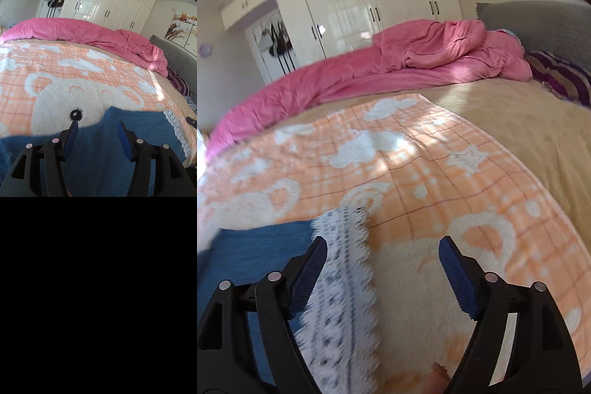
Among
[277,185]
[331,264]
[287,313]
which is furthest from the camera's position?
[277,185]

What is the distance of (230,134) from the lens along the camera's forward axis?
635mm

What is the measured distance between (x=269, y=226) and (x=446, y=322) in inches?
10.14

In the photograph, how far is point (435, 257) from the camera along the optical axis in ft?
0.53

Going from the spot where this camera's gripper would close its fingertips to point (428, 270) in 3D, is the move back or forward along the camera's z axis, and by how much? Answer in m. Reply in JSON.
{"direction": "forward", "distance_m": 0.025}

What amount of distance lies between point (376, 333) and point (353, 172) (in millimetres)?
227

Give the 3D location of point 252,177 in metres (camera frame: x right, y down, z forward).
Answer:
(-0.354, -0.048, 0.369)

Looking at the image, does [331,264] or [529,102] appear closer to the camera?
[331,264]

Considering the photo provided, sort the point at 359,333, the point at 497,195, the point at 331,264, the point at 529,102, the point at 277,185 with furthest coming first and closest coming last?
the point at 529,102 > the point at 277,185 > the point at 497,195 > the point at 331,264 > the point at 359,333

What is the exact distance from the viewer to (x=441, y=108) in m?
0.39

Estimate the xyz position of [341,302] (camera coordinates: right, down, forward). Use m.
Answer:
(-0.044, 0.092, 0.139)

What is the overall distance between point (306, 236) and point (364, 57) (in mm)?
743

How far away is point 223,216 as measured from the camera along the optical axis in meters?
0.29

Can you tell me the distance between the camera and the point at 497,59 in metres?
0.53

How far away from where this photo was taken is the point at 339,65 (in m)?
0.61

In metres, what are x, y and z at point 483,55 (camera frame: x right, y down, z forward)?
(0.375, -0.561, 0.523)

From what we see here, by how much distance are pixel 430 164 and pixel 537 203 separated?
15.5 centimetres

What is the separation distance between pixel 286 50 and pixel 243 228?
3397mm

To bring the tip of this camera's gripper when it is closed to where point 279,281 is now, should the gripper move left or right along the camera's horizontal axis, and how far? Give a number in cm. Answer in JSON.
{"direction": "left", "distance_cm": 4.0}

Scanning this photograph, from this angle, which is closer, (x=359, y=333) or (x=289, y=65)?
(x=359, y=333)

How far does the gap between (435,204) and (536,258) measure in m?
0.13

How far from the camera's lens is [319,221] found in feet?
0.70

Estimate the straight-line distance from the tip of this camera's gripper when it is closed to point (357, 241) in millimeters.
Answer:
58

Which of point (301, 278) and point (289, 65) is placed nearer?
point (301, 278)

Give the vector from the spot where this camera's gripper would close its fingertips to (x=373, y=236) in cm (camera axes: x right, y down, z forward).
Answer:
(-1.4, 0.7, 6.4)

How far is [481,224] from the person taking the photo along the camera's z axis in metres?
0.18

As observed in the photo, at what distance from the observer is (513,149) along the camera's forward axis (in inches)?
9.70
